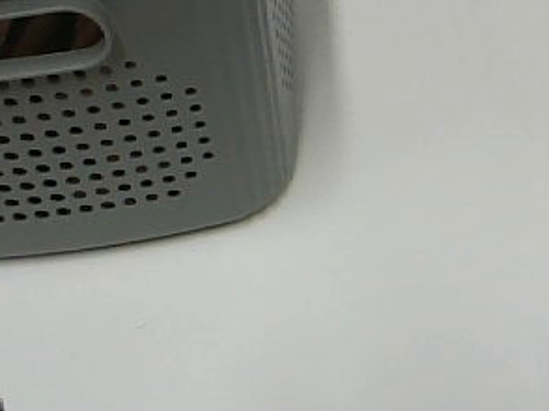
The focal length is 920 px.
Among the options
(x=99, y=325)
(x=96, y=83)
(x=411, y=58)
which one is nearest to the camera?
(x=96, y=83)

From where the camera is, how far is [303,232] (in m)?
0.478

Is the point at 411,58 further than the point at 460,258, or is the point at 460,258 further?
the point at 411,58

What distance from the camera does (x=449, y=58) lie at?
0.552 metres

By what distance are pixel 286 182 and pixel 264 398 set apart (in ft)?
0.419

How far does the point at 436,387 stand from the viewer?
405 mm

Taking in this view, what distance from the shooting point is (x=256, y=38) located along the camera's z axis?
1.361 ft

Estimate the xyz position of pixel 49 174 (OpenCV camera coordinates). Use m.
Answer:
(-0.102, -0.014, 0.441)

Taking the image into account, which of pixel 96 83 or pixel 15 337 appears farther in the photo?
pixel 15 337

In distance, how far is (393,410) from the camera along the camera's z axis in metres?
0.402

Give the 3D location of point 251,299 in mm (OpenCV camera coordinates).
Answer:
(-11, 46, 455)

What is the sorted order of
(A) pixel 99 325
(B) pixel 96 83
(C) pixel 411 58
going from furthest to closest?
(C) pixel 411 58
(A) pixel 99 325
(B) pixel 96 83

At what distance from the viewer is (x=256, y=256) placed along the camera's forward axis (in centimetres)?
47.2

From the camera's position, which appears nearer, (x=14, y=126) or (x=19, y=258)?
(x=14, y=126)

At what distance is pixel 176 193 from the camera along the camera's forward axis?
18.21 inches

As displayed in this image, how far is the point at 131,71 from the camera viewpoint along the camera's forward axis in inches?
15.69

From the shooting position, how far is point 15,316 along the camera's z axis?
470 millimetres

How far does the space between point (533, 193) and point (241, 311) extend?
163mm

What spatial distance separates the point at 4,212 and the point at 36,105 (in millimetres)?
75

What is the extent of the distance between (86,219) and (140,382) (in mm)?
87

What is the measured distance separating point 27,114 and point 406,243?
0.616 feet

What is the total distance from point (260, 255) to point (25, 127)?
12.8 centimetres

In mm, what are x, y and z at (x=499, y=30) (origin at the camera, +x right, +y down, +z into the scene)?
(139, -109, 562)
